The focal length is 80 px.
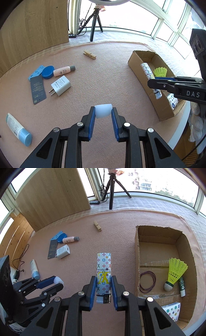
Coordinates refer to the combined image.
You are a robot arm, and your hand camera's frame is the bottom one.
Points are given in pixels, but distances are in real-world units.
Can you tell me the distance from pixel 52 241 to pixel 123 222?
0.30 m

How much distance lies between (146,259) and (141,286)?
6.8 cm

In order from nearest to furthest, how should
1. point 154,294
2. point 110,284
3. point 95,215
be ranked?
point 110,284
point 154,294
point 95,215

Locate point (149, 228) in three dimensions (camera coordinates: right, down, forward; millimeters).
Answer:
(113, -72, 161)

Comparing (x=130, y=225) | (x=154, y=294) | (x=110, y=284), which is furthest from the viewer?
(x=130, y=225)

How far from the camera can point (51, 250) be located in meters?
0.28

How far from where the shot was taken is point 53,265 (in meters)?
0.25

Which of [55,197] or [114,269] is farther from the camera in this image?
[55,197]

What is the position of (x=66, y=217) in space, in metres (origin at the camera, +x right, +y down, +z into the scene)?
(-0.212, -0.235, 0.380)

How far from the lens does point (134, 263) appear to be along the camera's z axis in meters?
0.19

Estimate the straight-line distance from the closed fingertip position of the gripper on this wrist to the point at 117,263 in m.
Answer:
0.09

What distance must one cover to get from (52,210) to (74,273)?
0.39 m

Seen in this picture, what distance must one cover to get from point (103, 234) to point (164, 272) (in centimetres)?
21.5

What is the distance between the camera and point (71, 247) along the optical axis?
0.27 meters

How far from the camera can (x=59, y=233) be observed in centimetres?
31.4

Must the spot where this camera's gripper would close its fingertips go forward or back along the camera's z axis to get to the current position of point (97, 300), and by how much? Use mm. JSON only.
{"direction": "back", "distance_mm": 23}

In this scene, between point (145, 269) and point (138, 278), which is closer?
point (138, 278)

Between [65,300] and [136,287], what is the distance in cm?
12.5

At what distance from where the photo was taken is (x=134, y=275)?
183 mm

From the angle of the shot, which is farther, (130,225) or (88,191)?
(88,191)

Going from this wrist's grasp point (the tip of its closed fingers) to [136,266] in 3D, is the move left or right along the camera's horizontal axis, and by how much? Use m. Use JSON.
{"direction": "right", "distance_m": 0.077}

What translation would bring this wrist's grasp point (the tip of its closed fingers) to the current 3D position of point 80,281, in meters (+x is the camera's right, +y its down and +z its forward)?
(-0.063, 0.028, 0.076)

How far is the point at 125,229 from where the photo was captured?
24.4cm

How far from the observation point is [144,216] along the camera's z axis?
0.25m

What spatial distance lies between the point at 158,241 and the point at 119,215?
6.96 inches

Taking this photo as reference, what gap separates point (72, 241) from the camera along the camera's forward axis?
0.26 m

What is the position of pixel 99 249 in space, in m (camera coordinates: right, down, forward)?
(-0.012, -0.025, 0.233)
